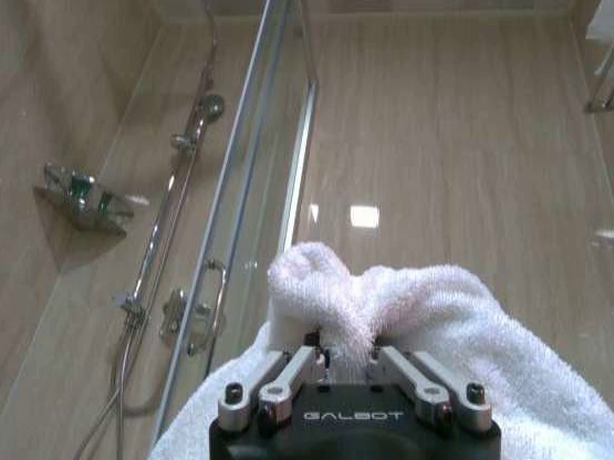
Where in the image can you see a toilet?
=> No toilet in view, so I can't say.
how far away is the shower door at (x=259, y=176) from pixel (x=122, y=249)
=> 0.7 metres
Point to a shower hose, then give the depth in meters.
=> (x=133, y=348), 1.2 metres
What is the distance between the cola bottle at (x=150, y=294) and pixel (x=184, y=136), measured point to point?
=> I can't tell, because I don't see any cola bottle.
